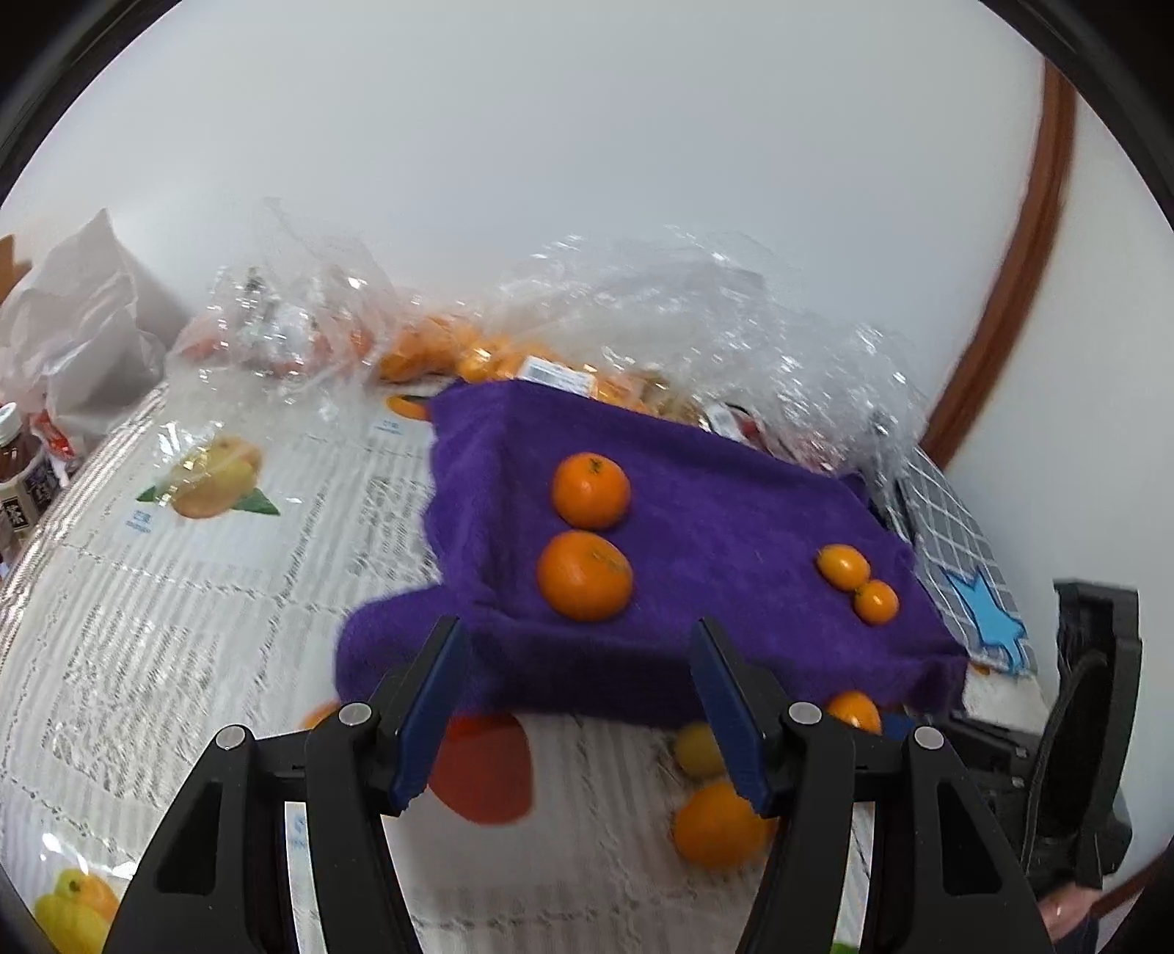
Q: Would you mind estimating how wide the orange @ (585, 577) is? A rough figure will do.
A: approx. 0.04 metres
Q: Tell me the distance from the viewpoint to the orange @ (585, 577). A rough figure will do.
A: approx. 0.18 metres
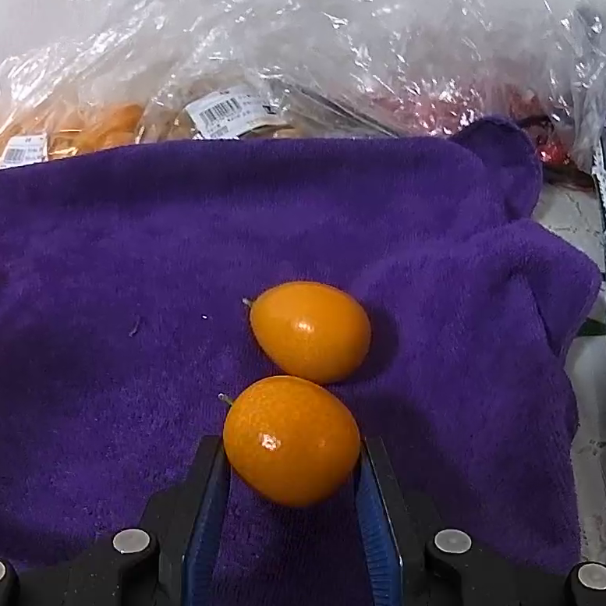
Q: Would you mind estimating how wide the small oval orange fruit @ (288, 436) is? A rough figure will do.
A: approx. 0.03 metres
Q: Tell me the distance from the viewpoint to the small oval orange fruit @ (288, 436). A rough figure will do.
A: approx. 0.10 metres
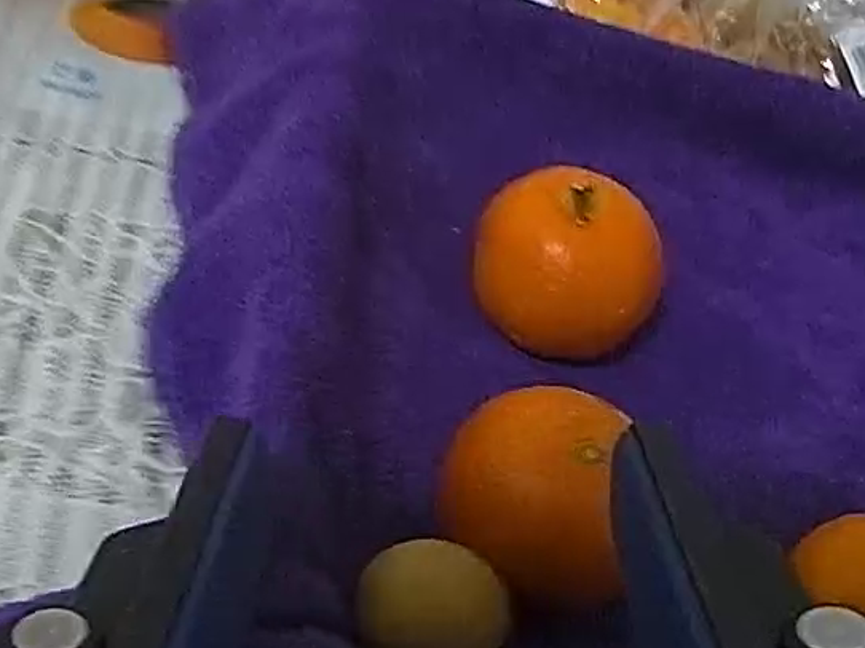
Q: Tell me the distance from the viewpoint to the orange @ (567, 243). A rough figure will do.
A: approx. 0.20 metres
